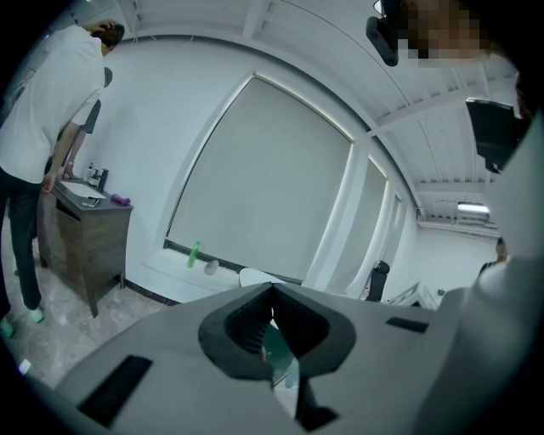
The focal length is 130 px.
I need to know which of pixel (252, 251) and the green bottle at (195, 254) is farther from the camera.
pixel (252, 251)
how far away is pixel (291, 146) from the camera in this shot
127.6 cm
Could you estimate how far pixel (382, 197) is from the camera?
180.7 cm
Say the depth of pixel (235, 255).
121.5 cm
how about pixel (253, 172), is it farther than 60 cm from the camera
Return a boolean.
true
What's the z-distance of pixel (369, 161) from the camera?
164.1 cm
